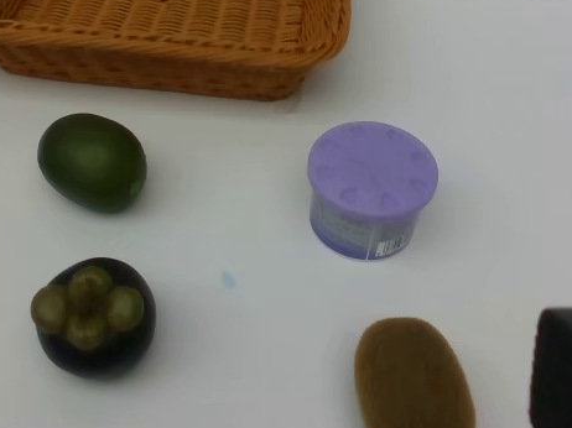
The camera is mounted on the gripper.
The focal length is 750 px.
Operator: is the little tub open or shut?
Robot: shut
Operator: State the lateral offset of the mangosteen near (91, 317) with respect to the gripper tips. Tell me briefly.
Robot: Estimate: 64 mm to the left.
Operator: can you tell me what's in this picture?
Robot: a white surface with a dark green oval fruit, a mangosteen, a small purple-lidded tub, a brown rounded object and part of a wicker basket.
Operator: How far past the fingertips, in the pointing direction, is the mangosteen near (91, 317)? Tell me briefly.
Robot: 220 mm.
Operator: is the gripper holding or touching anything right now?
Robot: nothing that i can see
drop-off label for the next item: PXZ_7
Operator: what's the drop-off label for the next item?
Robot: the next item's drop-off label is PXZ_7.
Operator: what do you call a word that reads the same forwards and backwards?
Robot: a palindrome
